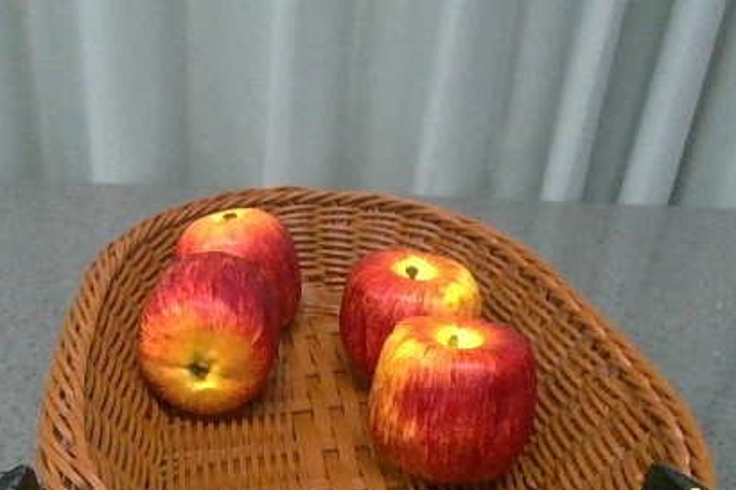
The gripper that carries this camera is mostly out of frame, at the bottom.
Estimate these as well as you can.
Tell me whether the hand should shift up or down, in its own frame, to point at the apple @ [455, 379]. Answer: down
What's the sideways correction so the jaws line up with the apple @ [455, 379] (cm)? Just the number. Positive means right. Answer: 6.3
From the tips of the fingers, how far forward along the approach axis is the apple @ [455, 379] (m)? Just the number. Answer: 0.147
